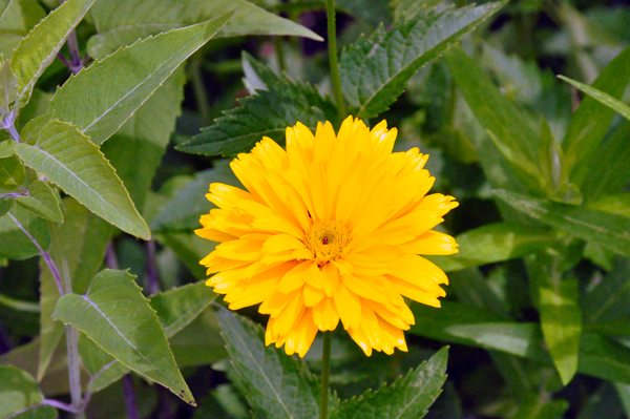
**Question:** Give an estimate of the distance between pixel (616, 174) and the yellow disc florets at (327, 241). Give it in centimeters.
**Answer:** About 11.1 centimeters.

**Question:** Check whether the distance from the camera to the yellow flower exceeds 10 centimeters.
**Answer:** Yes.

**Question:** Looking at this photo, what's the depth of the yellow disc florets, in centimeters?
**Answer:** About 23.4 centimeters.

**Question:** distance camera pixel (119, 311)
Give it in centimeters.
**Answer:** About 22.3 centimeters.

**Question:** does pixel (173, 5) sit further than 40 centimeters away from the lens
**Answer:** No.

